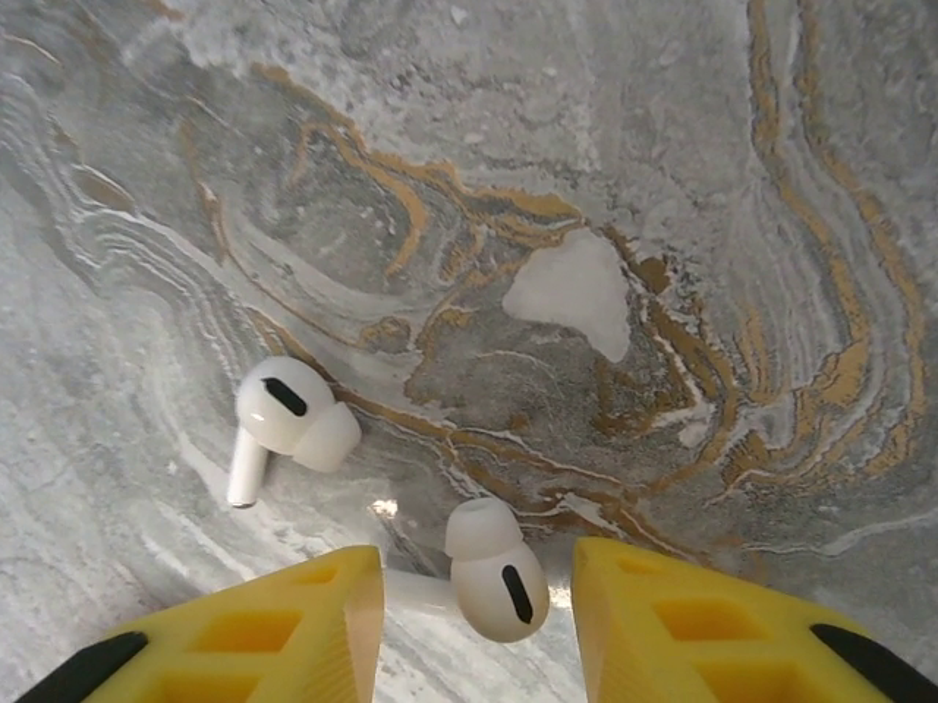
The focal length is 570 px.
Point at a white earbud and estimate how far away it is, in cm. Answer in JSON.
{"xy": [496, 586], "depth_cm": 9.0}
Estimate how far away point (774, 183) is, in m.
0.083
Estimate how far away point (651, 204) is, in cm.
8.7
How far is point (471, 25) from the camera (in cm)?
9.0
